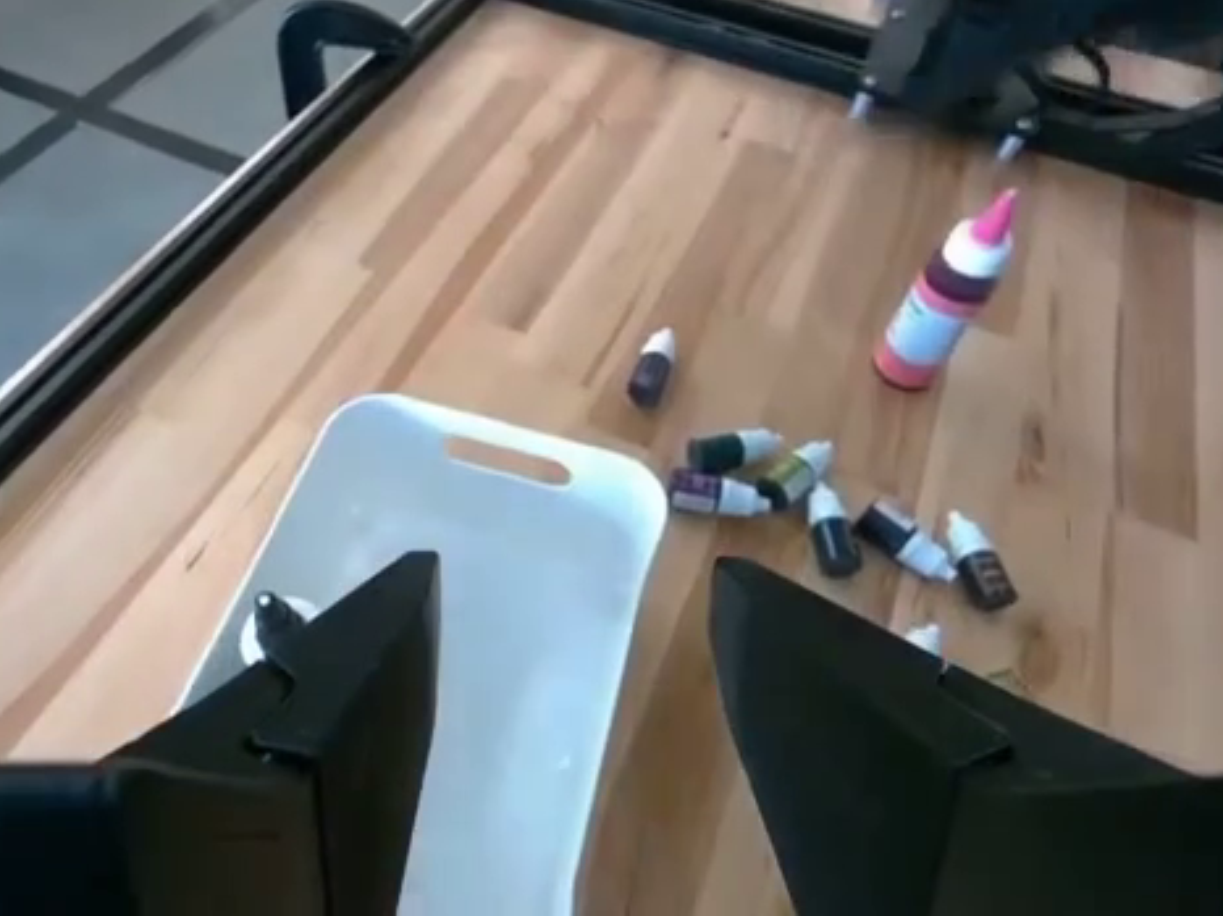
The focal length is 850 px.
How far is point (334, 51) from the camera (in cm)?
62.6
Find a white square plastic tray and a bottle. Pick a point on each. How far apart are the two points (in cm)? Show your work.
White square plastic tray: at (544, 544), depth ≈ 39.4 cm
Bottle: at (953, 287), depth ≈ 41.8 cm
Gap across the image ≈ 23.9 cm
Depth gap = 41.8 − 39.4 = 2.4 cm
Distance = √(gap across the image² + depth gap²) = √(23.9² + 2.4²) = 24.0 cm
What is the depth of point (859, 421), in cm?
46.2
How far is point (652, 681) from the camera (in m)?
0.371
